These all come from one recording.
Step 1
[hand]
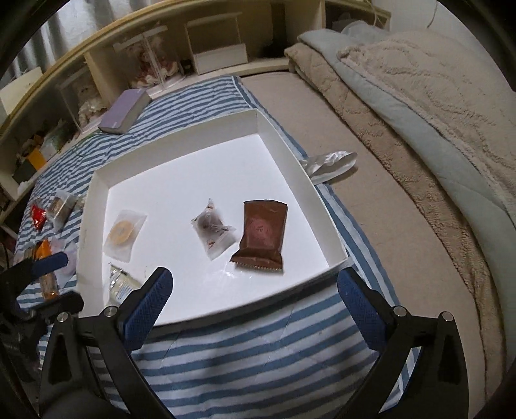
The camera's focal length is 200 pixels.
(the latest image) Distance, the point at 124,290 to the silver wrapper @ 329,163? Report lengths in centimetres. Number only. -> 32.7
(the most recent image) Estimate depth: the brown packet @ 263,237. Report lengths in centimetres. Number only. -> 21.5
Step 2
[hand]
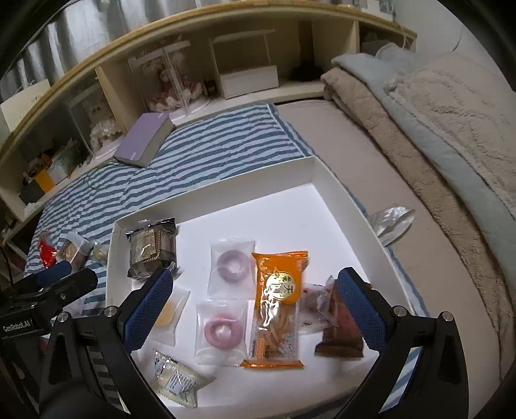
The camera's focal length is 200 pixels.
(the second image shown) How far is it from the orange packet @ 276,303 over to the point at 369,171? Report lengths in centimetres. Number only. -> 28.5
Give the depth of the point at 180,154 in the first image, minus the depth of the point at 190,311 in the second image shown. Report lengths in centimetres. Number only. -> 11.2
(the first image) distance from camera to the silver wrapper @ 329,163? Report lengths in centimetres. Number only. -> 28.0
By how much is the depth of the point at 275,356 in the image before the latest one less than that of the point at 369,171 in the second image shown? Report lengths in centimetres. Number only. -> 16.1
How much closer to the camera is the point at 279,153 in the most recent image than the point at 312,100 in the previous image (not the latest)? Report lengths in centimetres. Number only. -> 7.0
